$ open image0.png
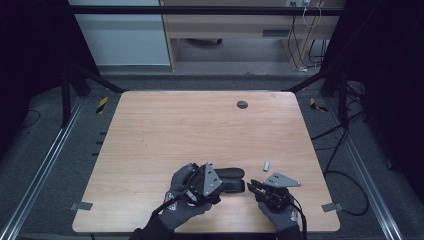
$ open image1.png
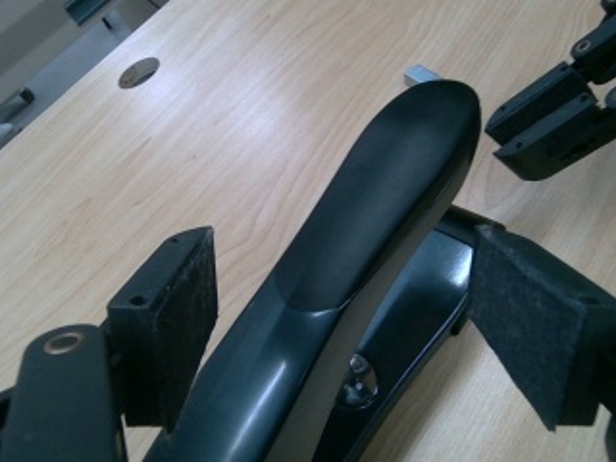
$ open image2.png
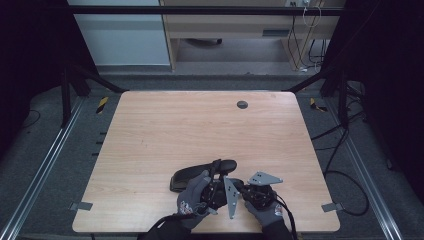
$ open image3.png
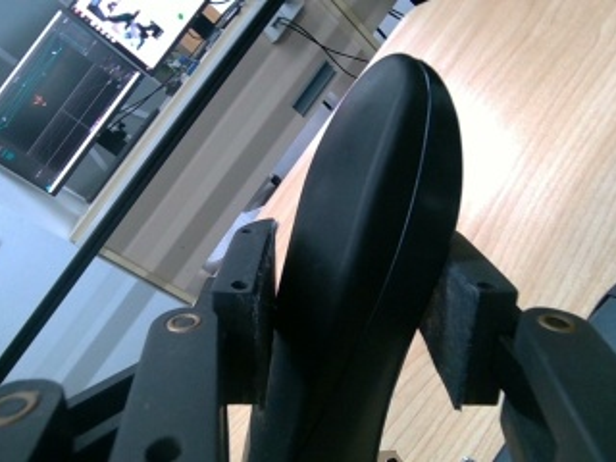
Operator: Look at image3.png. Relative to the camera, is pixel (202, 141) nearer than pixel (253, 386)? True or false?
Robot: False
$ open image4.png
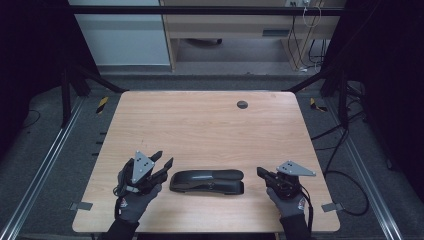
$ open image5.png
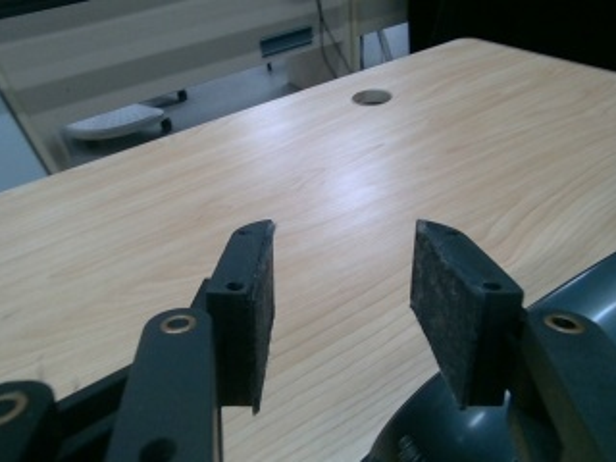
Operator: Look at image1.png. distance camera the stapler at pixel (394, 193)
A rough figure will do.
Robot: 13 cm
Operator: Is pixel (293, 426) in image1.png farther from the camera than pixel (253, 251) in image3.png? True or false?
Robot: True
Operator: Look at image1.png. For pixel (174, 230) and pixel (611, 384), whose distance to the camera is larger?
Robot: Pixel (174, 230)
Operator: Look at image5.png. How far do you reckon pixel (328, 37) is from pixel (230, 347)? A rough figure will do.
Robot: 168 cm
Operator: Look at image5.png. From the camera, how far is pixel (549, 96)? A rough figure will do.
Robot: 47 cm
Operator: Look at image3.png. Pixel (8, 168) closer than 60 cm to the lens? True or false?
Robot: False
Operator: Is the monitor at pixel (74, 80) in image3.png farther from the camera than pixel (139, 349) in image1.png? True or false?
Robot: True
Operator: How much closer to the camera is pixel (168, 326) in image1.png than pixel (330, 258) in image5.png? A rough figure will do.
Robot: 24 cm
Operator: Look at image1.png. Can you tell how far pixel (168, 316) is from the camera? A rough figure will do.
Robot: 7 cm
